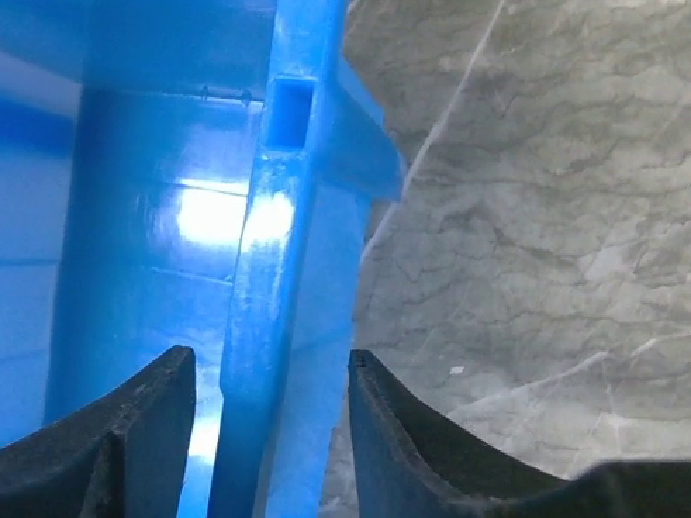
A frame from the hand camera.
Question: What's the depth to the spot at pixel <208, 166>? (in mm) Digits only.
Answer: 234

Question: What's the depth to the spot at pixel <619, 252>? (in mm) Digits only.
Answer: 201

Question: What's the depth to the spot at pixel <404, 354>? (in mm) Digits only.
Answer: 218

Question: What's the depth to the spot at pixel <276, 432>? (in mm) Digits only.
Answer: 117

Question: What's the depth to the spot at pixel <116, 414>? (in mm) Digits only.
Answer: 93

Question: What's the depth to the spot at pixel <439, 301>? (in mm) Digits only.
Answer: 215

